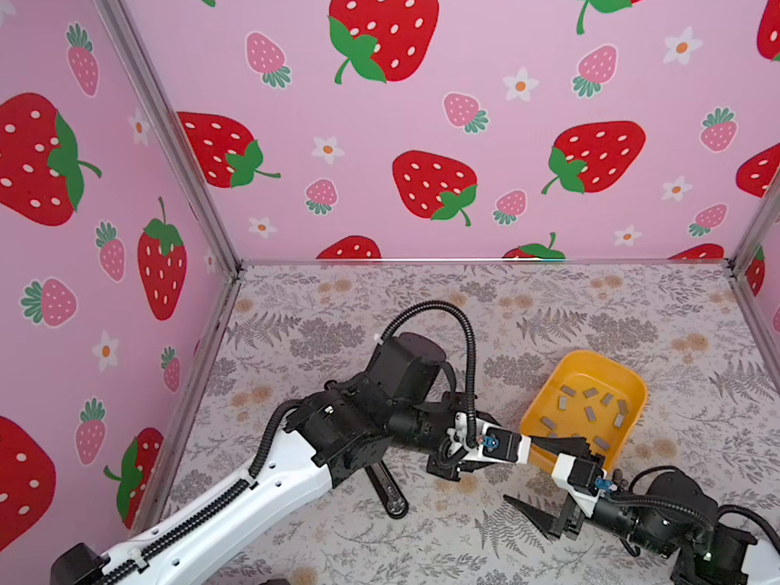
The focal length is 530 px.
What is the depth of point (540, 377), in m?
1.048
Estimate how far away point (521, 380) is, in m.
1.040
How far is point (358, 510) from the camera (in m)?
0.883
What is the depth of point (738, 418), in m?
0.987
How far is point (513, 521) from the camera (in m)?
0.871
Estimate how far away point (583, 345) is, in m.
1.097
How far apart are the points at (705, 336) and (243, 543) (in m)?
0.966
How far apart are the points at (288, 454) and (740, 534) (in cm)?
50.4
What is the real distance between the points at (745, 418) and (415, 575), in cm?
65.4
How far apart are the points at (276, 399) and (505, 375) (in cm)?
44.3
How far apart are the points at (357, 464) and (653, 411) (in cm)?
66.7
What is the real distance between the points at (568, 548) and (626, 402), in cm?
29.6
